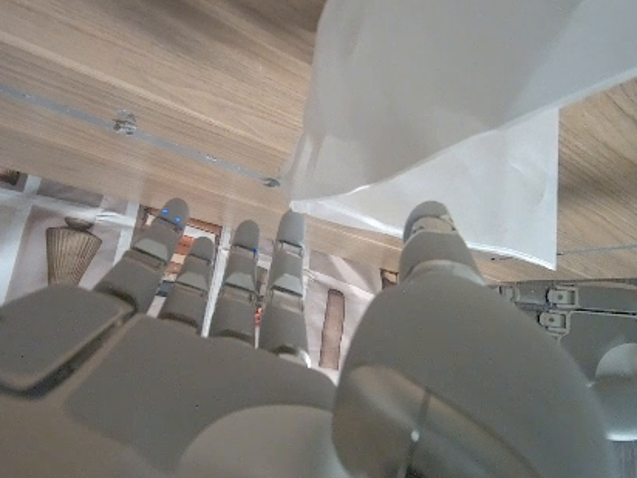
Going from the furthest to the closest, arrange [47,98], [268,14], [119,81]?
[47,98], [119,81], [268,14]

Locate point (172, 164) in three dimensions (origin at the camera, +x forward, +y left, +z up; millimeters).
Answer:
(394, 174, 81)

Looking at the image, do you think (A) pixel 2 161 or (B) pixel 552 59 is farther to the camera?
(A) pixel 2 161

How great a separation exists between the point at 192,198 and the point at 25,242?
266 millimetres

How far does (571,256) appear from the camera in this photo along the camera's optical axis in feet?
1.910

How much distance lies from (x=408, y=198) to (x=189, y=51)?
0.164 meters

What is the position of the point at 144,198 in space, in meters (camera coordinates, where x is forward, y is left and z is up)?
(0.532, 0.283, 0.060)

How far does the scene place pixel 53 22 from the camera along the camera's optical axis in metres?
0.204

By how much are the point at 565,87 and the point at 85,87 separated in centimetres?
31.2

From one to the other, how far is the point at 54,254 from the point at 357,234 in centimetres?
49.1

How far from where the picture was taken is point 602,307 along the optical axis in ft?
1.154

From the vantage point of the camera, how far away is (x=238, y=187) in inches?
17.41

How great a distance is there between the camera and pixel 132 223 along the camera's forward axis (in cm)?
56.6

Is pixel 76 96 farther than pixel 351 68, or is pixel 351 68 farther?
pixel 76 96

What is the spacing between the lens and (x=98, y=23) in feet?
0.668

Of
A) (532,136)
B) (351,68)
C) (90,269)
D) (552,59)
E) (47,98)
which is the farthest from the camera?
(90,269)

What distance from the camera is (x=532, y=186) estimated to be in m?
0.210

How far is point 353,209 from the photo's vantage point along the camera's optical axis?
0.535 ft

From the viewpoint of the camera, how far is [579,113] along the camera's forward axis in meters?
0.257

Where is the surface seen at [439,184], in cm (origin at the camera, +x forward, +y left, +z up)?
(18.8, -6.1, 2.5)

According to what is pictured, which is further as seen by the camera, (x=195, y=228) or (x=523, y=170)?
(x=195, y=228)

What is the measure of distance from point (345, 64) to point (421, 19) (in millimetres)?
44

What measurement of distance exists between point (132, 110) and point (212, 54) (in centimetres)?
11.5
